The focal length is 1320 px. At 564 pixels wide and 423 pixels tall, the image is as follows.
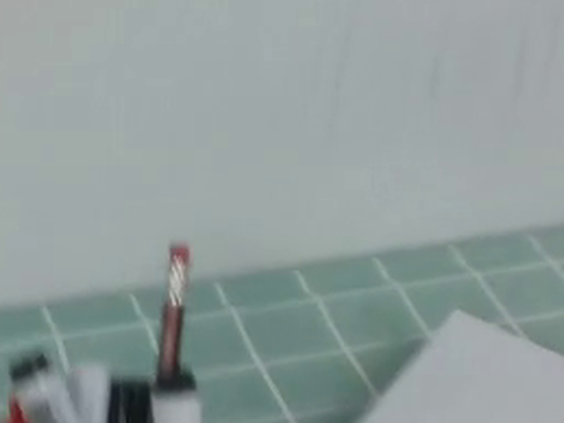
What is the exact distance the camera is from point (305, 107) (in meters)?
0.673

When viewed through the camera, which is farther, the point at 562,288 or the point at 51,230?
the point at 562,288

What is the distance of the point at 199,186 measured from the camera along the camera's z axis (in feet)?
2.230

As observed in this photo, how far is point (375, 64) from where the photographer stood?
672mm

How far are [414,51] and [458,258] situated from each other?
14.9cm

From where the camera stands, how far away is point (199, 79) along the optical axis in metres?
0.639

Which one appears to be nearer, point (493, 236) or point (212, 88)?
point (212, 88)

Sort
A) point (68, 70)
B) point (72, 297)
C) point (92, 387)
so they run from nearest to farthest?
point (92, 387), point (68, 70), point (72, 297)

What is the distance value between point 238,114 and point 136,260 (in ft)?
0.325

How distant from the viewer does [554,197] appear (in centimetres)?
77.8

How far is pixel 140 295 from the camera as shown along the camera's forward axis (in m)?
0.714

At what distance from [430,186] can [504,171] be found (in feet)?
0.145

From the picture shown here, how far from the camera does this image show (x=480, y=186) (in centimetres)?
75.1

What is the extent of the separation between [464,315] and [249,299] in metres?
0.114

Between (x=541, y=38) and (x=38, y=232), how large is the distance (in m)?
0.277

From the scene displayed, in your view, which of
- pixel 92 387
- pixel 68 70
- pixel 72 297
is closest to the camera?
pixel 92 387

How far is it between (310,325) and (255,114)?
4.74 inches

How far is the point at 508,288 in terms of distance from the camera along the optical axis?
29.66 inches

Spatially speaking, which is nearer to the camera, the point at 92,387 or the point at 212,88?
the point at 92,387

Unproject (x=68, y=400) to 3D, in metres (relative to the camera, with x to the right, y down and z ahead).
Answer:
(-0.067, 0.060, 0.410)

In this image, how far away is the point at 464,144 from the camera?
0.728m

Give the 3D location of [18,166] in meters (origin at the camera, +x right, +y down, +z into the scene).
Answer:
(-0.128, -0.022, 0.632)

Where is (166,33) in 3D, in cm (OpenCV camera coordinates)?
(-5.4, -8.3, 61.6)
